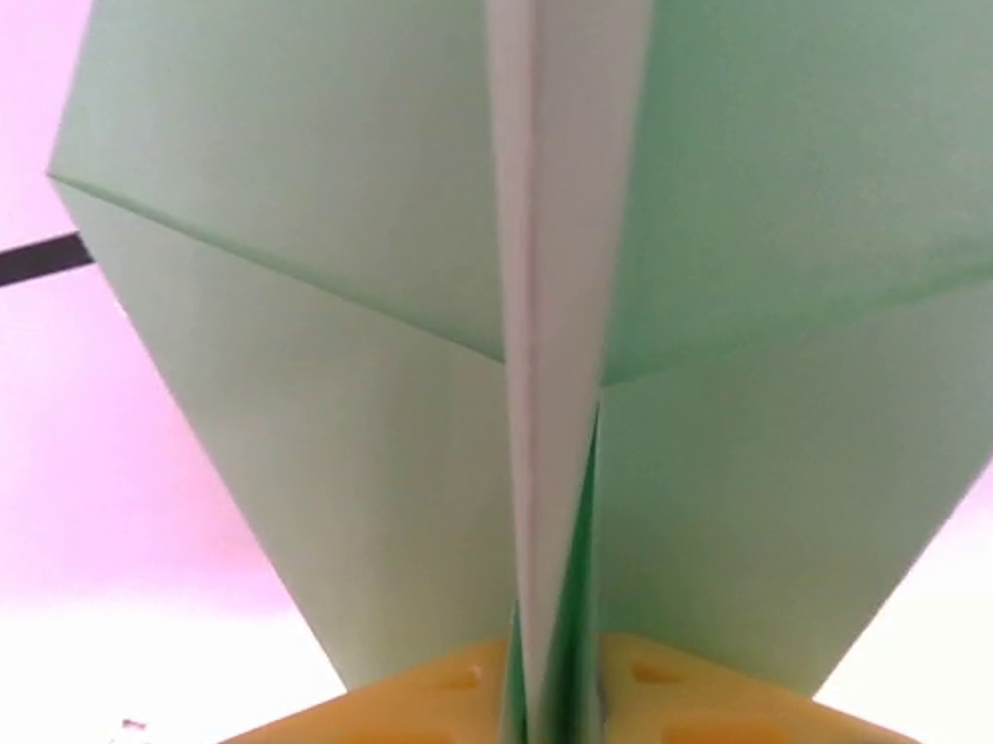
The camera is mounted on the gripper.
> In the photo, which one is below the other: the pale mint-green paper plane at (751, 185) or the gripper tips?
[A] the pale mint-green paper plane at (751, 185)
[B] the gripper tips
B
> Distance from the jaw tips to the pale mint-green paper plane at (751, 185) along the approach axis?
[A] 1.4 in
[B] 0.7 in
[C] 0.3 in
B
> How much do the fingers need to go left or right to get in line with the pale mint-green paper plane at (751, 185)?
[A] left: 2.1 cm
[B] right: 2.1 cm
B
